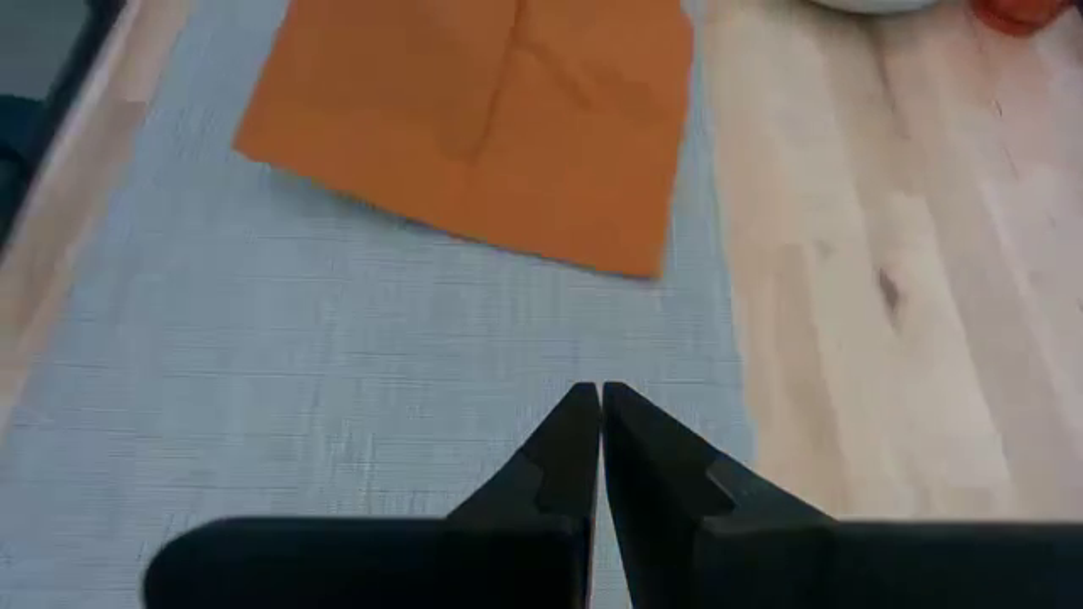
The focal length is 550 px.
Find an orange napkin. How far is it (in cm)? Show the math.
Location: (483, 112)
Endpoints: (261, 76), (679, 141)
Span in pixels = sqrt((679 - 261)^2 + (141 - 76)^2) = 423 px
Real span: about 24.6 cm
Distance from the camera = focal length * real span / span in pixels = 550 * 24.6 / 423 = 32.0 cm
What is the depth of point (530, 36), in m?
0.38
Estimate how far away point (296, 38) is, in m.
0.31
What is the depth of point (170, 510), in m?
0.24
